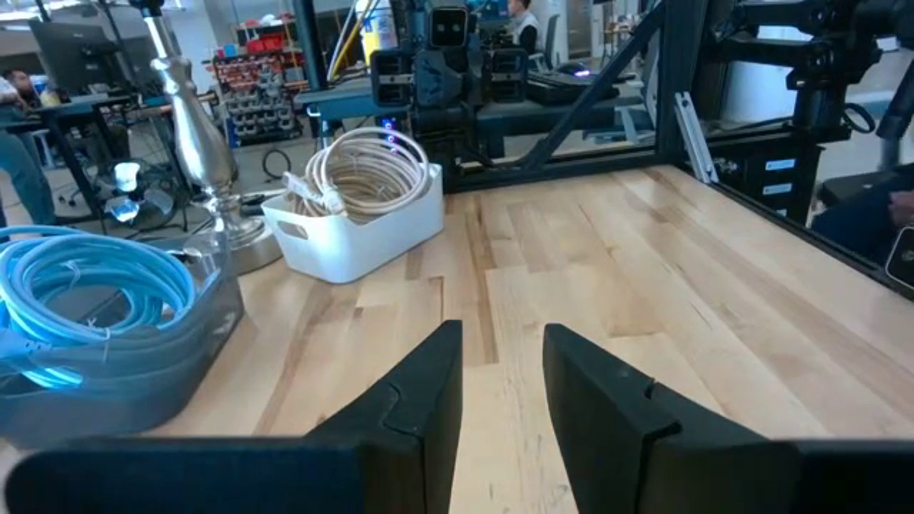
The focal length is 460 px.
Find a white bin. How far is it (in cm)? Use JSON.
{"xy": [344, 250], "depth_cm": 47.0}
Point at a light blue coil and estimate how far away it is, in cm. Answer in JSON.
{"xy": [74, 259], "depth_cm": 38.7}
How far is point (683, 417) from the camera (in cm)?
6.3
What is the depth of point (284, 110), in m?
3.77
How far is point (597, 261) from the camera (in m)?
0.48
